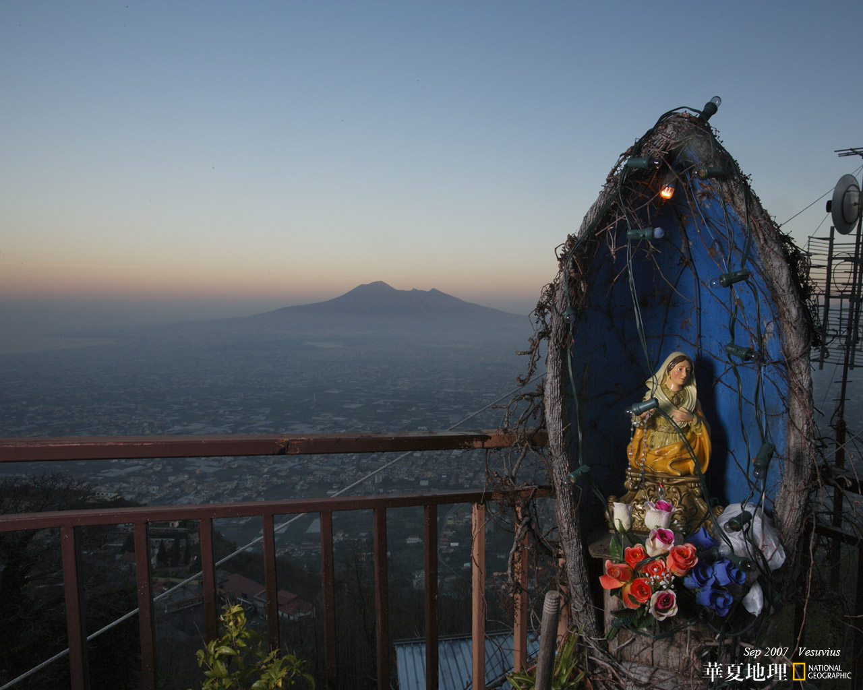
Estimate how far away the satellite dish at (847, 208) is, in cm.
249.0
